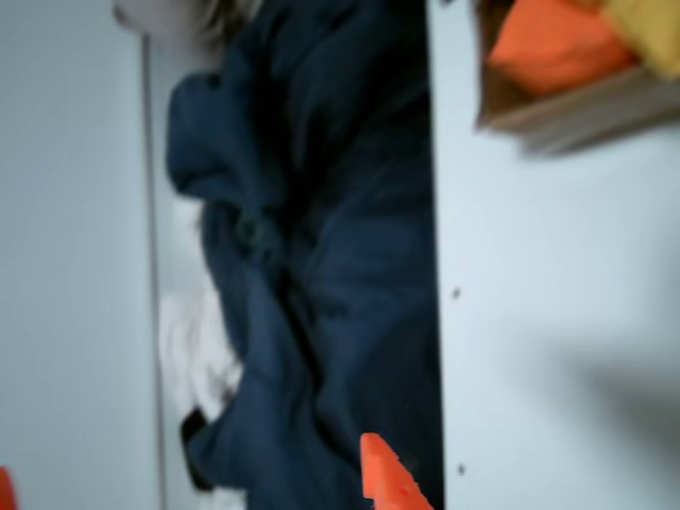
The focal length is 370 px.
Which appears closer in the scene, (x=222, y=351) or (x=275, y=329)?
(x=275, y=329)

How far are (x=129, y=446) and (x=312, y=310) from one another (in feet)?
2.62

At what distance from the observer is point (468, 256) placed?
0.30 metres

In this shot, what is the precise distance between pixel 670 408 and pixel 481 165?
0.19 metres

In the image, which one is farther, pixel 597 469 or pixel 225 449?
pixel 225 449

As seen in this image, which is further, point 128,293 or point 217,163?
point 128,293

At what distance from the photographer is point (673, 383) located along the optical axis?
0.19 metres

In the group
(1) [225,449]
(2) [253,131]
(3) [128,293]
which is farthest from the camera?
(3) [128,293]

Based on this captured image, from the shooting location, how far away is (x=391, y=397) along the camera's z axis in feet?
1.40

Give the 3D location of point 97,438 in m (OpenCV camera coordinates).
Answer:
(-0.604, 0.447, 0.925)

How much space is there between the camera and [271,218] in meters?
0.52

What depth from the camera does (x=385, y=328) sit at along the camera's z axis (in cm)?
41.9

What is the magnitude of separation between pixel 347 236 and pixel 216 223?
39.2cm

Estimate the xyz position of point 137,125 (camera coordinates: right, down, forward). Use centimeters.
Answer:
(-51.8, -34.8, 95.8)

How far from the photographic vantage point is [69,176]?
89.1 cm

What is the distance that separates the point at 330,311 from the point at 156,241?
2.208ft

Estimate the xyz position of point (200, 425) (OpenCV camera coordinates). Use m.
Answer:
(-0.327, 0.393, 0.881)

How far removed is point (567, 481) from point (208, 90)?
591 mm

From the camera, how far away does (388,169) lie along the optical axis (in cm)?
38.4

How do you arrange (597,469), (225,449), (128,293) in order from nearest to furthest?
1. (597,469)
2. (225,449)
3. (128,293)

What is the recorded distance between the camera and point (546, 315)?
0.25 meters

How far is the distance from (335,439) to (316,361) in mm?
100

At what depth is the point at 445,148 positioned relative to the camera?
0.32 m
